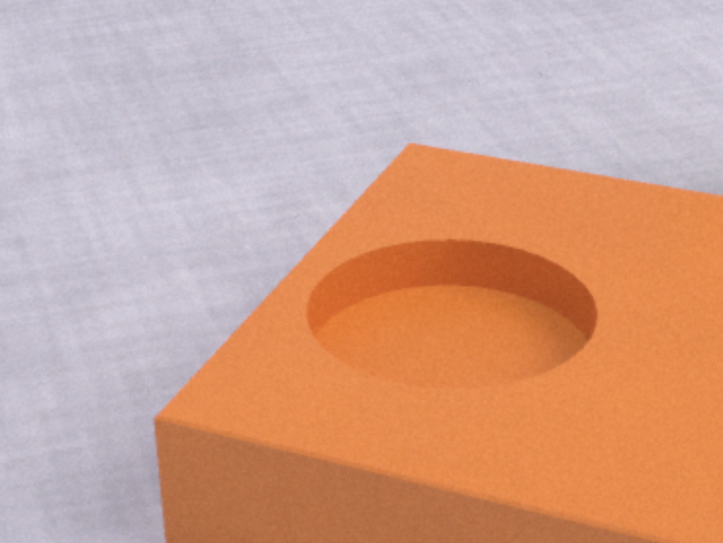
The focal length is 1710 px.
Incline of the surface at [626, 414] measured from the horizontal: 0°
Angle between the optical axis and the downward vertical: 61°
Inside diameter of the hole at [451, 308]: 5 centimeters
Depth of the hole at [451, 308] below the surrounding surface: 1 centimeter
